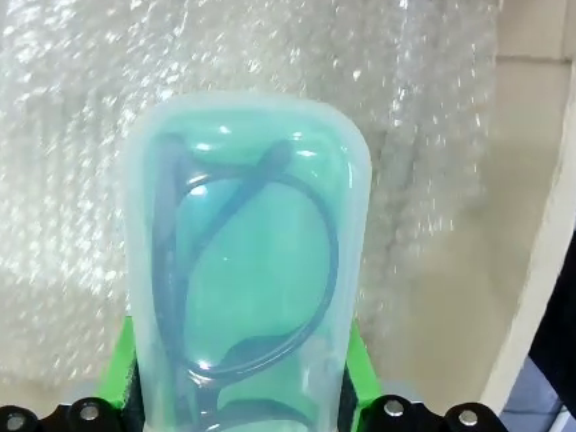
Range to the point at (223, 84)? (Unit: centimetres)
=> Its depth is about 20.2 cm.
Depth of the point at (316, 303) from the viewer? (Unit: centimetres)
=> Somewhere near 12.0 cm.
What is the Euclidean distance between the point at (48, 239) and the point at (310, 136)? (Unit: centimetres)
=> About 16.4 cm.
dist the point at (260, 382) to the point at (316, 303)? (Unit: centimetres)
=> My estimate is 2.6 cm.
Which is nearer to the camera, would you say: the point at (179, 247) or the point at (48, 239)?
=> Should be the point at (179, 247).
